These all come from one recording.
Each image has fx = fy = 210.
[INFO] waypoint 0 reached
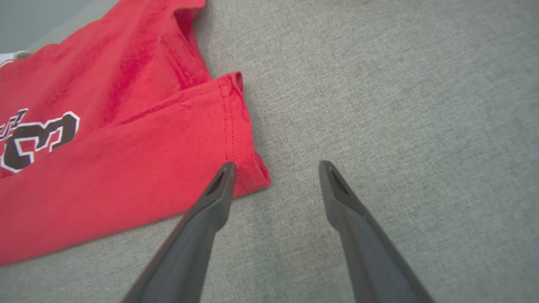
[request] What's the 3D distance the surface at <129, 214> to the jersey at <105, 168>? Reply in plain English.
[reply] The surface at <129, 214> and the jersey at <105, 168> sit about 3.9 cm from each other.
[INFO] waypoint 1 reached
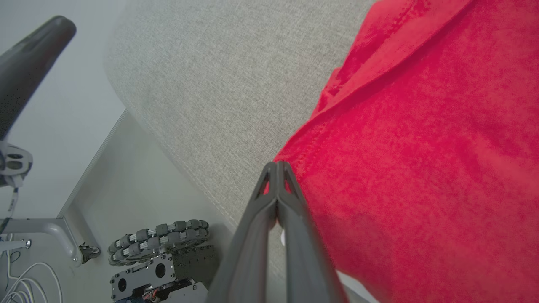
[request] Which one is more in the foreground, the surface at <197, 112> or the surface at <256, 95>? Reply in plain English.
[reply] Comparing the surface at <197, 112> with the surface at <256, 95>, the nearer to the camera is the surface at <256, 95>.
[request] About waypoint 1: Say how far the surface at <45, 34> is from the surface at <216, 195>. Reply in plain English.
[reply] The direct distance between the surface at <45, 34> and the surface at <216, 195> works out to 14.8 cm.
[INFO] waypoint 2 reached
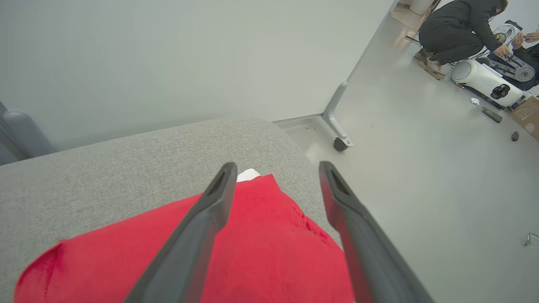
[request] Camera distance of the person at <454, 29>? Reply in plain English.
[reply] Relative to the camera, the person at <454, 29> sits at a depth of 172.1 cm.
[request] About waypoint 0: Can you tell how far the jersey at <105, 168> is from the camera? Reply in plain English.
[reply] The depth of the jersey at <105, 168> is 14.4 cm.
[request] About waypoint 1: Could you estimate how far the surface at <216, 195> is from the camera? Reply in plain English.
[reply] The camera's distance to the surface at <216, 195> comes out to 16.8 cm.
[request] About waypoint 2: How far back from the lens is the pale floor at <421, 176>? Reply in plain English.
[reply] The depth of the pale floor at <421, 176> is 93.0 cm.
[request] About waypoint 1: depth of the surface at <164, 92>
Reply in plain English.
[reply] The surface at <164, 92> sits 21.1 cm from the camera.
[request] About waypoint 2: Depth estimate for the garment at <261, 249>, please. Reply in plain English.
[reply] Along the camera's viewing axis, the garment at <261, 249> is 18.0 cm out.
